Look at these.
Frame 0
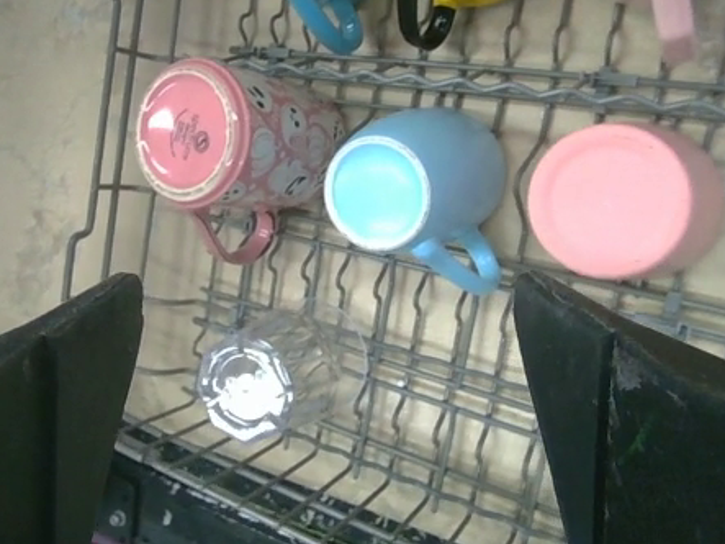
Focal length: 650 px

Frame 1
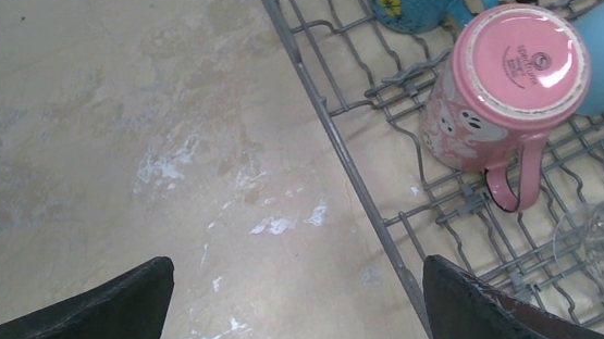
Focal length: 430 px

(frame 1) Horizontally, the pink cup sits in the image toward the right.
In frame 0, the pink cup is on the left.
